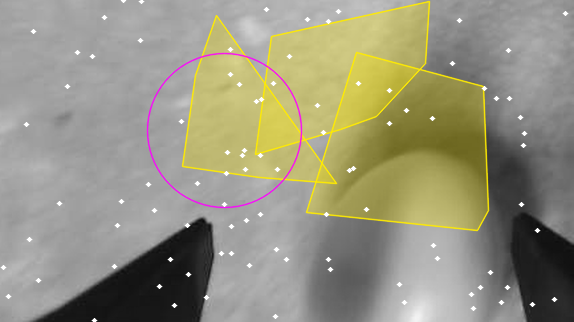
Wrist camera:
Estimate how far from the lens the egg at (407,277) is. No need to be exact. 12 centimetres.
